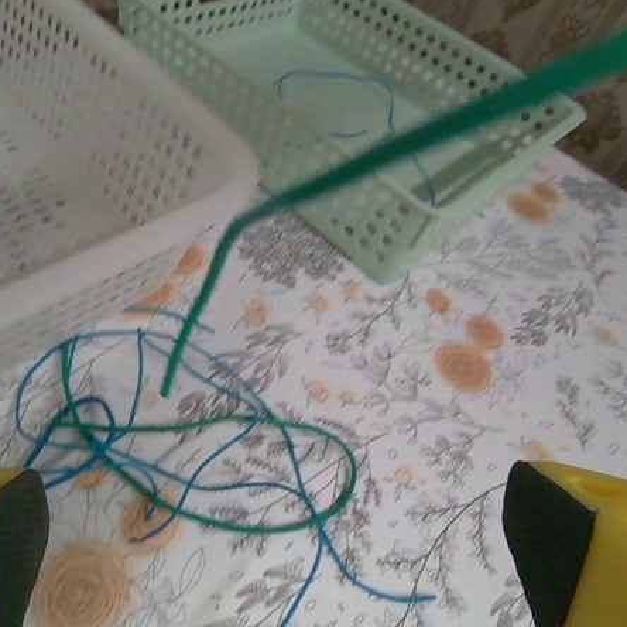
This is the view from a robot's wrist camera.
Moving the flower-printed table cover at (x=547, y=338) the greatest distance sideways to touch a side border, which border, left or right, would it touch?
left
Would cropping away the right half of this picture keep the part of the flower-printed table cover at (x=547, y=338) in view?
no
